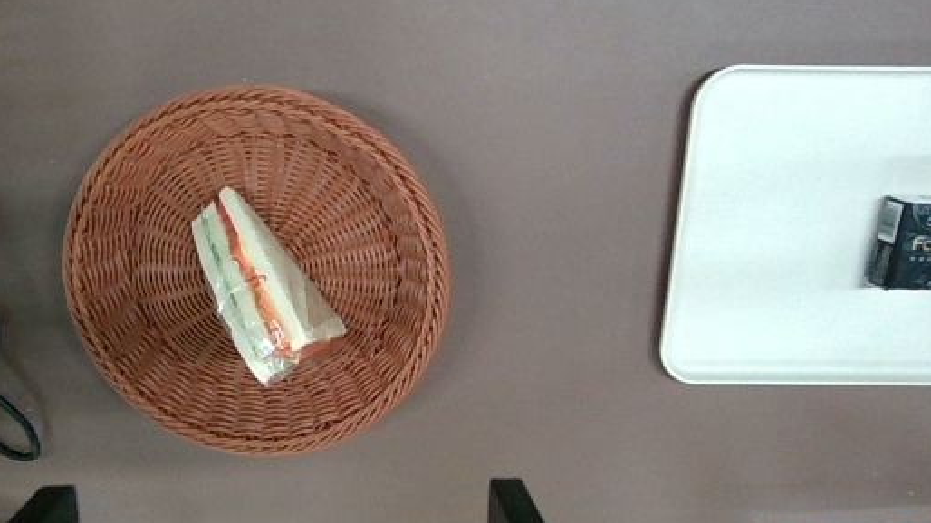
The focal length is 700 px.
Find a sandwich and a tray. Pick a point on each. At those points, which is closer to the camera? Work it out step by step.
Sandwich: at (272, 308), depth: about 47.9 cm
Tray: at (796, 154), depth: about 55.1 cm
Depths: 47.9 < 55.1
Closer to the camera: sandwich
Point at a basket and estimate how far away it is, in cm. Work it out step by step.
Position in the image: (345, 203)
Edges: (64, 270), (448, 270)
Size in the image = 448 - 64 = 384 px
Real size: about 28.8 cm
Depth = focal length * real size / size in the image = 700 * 28.8 / 384 = 52.5 cm
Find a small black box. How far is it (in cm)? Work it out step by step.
Position in the image: (911, 241)
Edges: (908, 199), (908, 288)
Size in the image = 288 - 199 = 89 px
Real size: about 7.2 cm
Depth = focal length * real size / size in the image = 700 * 7.2 / 89 = 56.6 cm
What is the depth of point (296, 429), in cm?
57.6
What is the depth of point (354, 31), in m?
0.530
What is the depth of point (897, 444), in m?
0.625
